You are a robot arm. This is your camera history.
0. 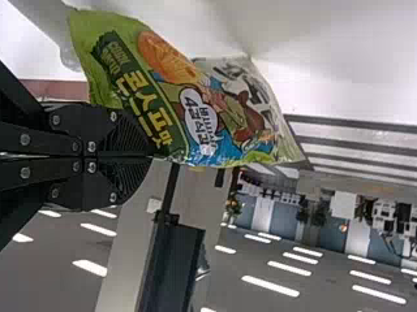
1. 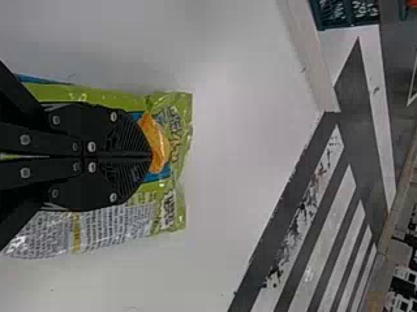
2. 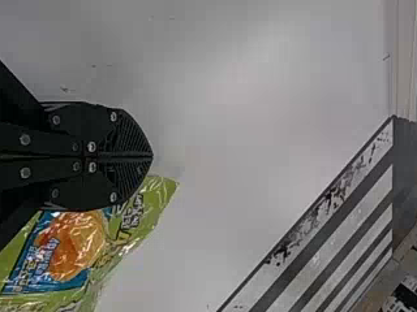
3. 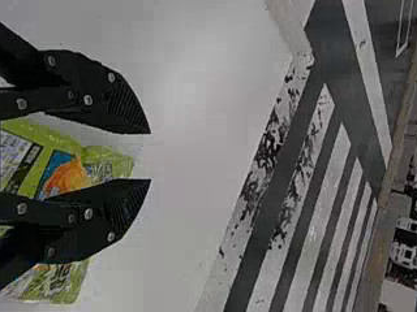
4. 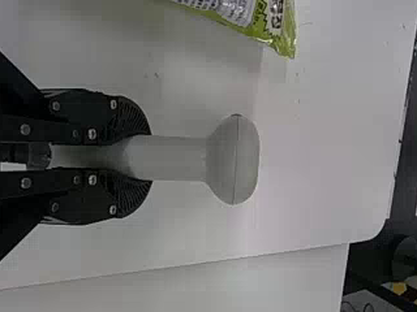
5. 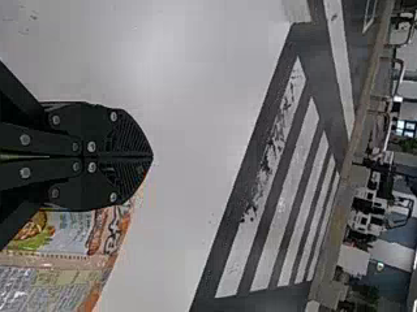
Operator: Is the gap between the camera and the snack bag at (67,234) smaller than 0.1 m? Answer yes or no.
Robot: no
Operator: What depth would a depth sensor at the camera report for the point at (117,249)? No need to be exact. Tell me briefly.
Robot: 0.3 m from the camera.
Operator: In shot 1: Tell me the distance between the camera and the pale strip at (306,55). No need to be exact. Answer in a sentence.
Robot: I'd say 0.5 m.
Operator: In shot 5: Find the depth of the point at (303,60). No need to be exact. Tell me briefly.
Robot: Approximately 2.8 m.
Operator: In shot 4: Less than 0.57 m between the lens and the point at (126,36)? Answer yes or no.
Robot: yes
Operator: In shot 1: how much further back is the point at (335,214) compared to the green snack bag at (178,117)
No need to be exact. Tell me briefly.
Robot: Just about 2.8 m.
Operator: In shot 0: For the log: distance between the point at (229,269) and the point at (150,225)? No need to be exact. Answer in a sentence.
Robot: The distance is about 4.7 m.
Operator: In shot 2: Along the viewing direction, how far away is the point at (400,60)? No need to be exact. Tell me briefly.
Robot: Around 0.4 m.
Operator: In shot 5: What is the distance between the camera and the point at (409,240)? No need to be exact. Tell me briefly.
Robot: 11.6 m.
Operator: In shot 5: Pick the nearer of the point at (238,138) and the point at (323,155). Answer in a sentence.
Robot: The point at (238,138) is nearer.
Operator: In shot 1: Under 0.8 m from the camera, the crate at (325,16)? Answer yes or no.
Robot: yes
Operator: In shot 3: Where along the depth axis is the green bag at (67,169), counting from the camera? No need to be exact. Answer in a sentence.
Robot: Its depth is about 0.3 m.
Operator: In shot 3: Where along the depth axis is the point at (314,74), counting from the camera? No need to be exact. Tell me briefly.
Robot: Maybe 2.4 m.
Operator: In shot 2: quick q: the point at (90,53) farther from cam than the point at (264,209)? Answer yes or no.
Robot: no
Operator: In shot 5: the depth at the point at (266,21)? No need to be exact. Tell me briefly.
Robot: 0.5 m, roughly.
